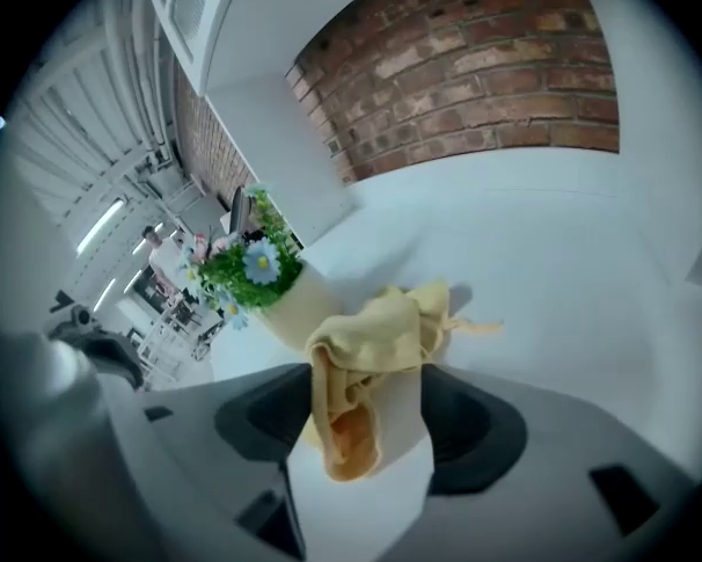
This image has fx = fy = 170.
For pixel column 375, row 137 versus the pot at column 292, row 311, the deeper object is pixel column 375, row 137.
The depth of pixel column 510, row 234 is 18.0 cm.
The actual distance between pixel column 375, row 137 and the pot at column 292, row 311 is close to 52.8 cm.
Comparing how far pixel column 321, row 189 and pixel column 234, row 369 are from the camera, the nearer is pixel column 234, row 369.
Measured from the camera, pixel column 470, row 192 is 28.5 cm away.
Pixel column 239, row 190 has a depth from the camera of 122.1 cm.
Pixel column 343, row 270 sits 31.4 cm from the camera.
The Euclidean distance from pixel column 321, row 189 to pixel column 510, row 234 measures 49.1 cm.
